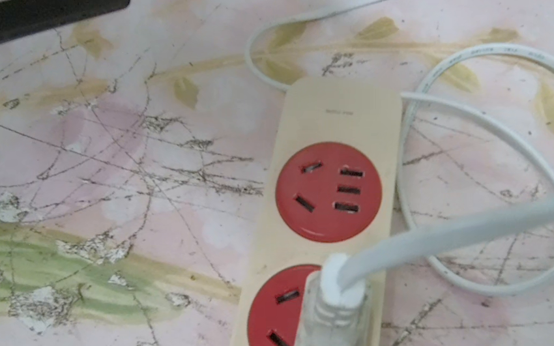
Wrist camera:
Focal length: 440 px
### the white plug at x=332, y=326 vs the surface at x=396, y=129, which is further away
surface at x=396, y=129

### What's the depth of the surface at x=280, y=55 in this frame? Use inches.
9

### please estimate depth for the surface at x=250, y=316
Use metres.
0.14

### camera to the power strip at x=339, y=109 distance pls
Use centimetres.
17

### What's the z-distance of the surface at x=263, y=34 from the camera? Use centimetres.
24

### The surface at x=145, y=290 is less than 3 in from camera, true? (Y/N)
N.

